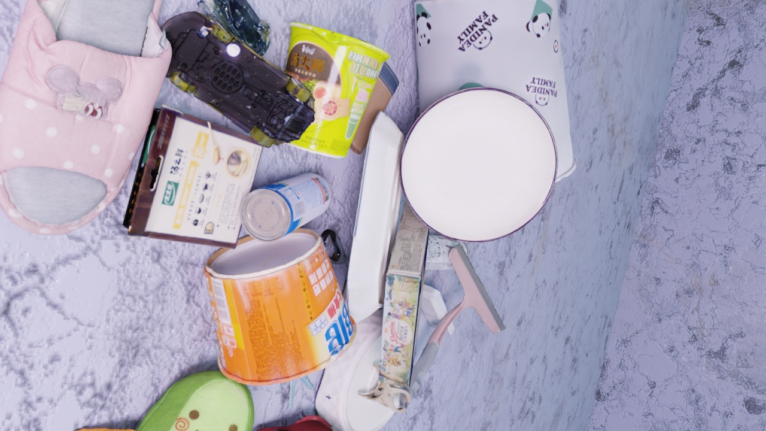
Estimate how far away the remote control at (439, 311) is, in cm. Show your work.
Opposite edges: (429, 286), (449, 334)
True span across the line of sight ≈ 9.1 cm
Span in the image = √((449 − 429)² + (334 − 286)²) = 52 px
Focal length ≈ 550 px
Depth = focal length × true span ÷ span in the image = 550 × 9.1 ÷ 52 = 96.2 cm
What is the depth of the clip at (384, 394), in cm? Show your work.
Opposite edges: (359, 391), (405, 411)
True span across the line of sight ≈ 7.3 cm
Span in the image = √((405 − 359)² + (411 − 391)²) = 50 px
Depth = focal length × true span ÷ span in the image = 550 × 7.3 ÷ 50 = 80.3 cm
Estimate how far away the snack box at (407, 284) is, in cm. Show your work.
Opposite edges: (413, 211), (391, 384)
True span across the line of sight ≈ 23.6 cm
Span in the image = √((413 − 391)² + (384 − 211)²) = 174 px
Depth = focal length × true span ÷ span in the image = 550 × 23.6 ÷ 174 = 74.6 cm
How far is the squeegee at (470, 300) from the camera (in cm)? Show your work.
Opposite edges: (457, 245), (410, 399)
True span across the line of sight ≈ 26.5 cm
Span in the image = √((457 − 410)² + (399 − 245)²) = 161 px
Depth = focal length × true span ÷ span in the image = 550 × 26.5 ÷ 161 = 90.5 cm
